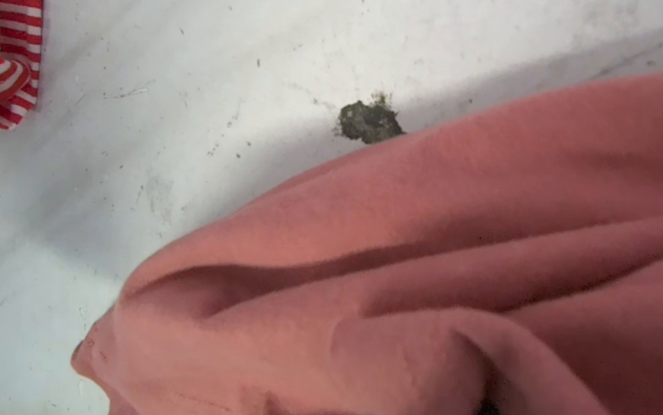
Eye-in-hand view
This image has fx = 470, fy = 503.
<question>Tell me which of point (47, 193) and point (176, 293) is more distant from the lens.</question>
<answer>Point (47, 193)</answer>
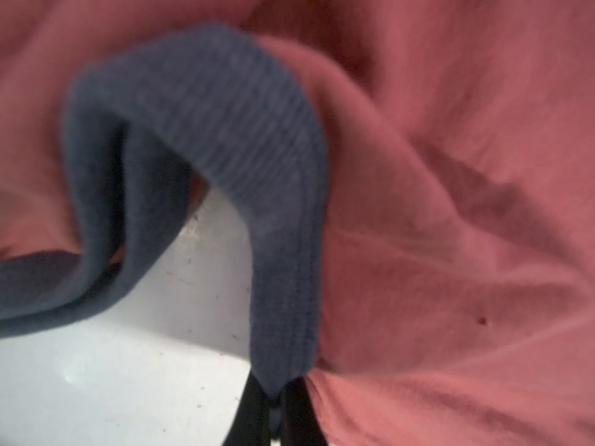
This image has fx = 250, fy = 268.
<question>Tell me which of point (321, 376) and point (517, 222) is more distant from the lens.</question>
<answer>Point (321, 376)</answer>
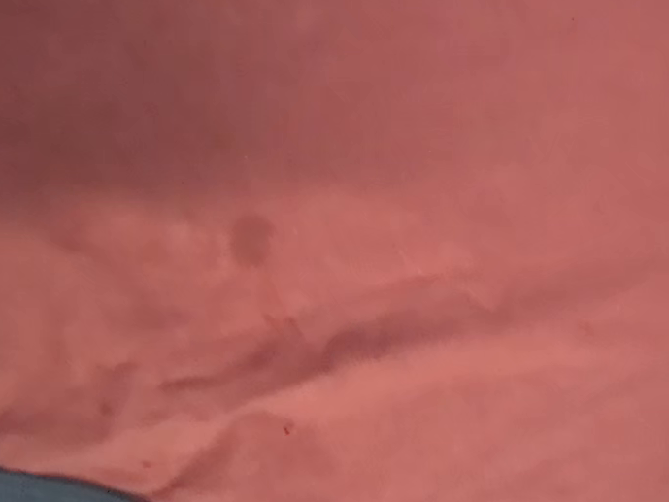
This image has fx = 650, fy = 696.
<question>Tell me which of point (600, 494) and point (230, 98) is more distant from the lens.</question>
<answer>Point (600, 494)</answer>
